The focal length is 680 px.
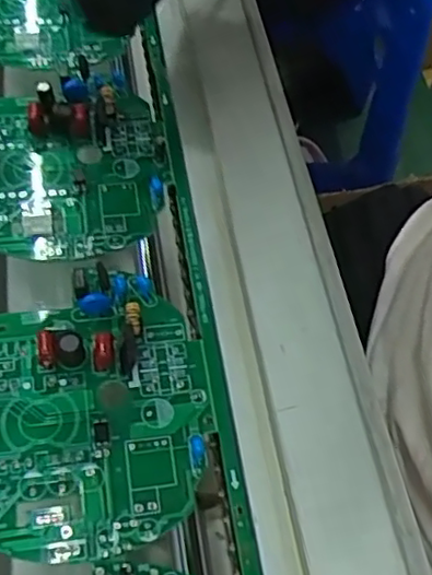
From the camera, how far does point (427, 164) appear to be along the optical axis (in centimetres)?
140.3

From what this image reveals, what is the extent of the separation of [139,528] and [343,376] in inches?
3.12

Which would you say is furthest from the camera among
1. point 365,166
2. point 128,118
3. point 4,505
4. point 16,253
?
point 365,166

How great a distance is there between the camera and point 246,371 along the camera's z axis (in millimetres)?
223

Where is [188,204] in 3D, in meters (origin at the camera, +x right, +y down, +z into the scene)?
(-0.011, -0.032, 0.268)

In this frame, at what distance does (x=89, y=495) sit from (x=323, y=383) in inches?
3.17

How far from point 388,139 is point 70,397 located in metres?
0.91

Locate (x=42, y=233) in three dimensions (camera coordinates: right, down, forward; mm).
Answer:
(-64, -20, 253)

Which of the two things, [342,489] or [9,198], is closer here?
[342,489]

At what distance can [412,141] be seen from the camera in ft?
4.59

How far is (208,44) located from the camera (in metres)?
0.31

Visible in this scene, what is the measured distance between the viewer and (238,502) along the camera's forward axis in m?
0.21

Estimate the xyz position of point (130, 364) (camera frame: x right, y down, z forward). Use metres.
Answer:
(-0.029, 0.026, 0.230)

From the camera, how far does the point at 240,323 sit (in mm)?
235

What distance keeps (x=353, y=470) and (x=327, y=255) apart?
0.259 feet

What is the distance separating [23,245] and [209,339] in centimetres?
7.7

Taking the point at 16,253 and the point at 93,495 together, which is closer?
the point at 93,495

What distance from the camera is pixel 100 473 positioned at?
209 mm

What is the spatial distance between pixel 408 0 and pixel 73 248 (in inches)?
29.58

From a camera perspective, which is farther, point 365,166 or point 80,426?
point 365,166

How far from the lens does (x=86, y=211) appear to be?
0.862 feet

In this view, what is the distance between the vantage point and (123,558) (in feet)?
0.64

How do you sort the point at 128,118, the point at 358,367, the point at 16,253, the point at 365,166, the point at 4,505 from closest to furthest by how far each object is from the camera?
the point at 4,505 → the point at 358,367 → the point at 16,253 → the point at 128,118 → the point at 365,166
